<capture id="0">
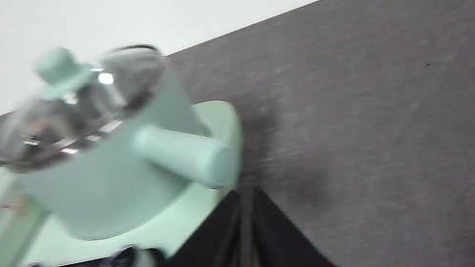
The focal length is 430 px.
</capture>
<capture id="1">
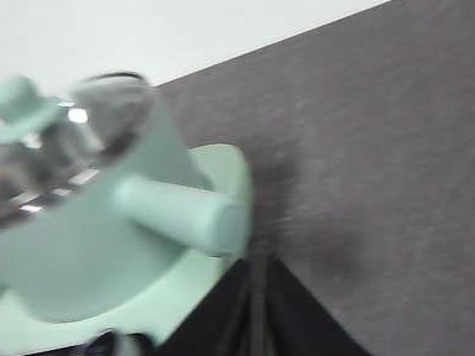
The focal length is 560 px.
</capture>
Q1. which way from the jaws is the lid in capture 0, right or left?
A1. left

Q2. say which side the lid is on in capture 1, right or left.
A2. left

